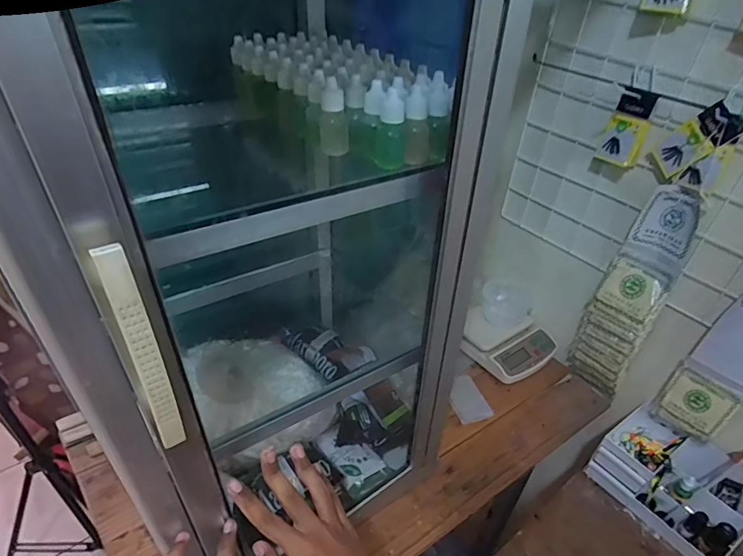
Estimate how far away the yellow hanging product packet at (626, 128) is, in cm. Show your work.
Endpoints: (643, 91), (613, 166)
Real span ≈ 11.3 cm
Apparent span = sqrt((643 - 613)^2 + (166 - 91)^2) = 81 px
Focal length ≈ 470 px
Distance = focal length * real span / apparent span = 470 * 11.3 / 81 = 65.6 cm
